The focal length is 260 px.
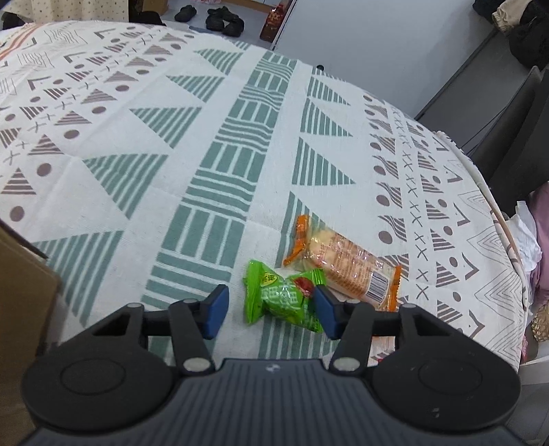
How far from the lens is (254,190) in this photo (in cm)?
21.5

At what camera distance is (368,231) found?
235mm

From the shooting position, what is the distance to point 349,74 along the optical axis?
1.178 meters

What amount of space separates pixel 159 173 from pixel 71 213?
81 millimetres

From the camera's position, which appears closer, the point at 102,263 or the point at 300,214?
the point at 102,263

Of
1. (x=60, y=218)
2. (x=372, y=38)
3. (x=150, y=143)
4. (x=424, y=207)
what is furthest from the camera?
(x=372, y=38)

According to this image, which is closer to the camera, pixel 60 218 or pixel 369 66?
pixel 60 218

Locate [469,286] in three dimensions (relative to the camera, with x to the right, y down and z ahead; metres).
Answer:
(0.258, 0.077, 0.252)

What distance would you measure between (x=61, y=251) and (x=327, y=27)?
139.4 cm

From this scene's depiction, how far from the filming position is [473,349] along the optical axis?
0.172ft

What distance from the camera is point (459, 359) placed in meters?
0.050

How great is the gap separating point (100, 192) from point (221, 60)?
26.3 cm

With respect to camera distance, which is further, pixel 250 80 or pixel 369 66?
pixel 369 66

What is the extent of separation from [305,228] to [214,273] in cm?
7.9

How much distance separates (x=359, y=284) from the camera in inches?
7.22

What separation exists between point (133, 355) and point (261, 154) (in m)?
0.213

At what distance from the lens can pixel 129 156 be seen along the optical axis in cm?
19.1

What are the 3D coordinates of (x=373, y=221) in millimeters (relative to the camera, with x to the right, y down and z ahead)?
(102, -7, 244)

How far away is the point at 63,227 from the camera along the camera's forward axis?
14.3 cm

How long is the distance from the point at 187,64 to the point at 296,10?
1.097 m

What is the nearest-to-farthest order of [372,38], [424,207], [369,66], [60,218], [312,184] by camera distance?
1. [60,218]
2. [312,184]
3. [424,207]
4. [372,38]
5. [369,66]

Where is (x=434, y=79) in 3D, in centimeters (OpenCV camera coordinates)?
(91.1, -83.3, 103.1)

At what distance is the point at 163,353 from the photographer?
0.131m
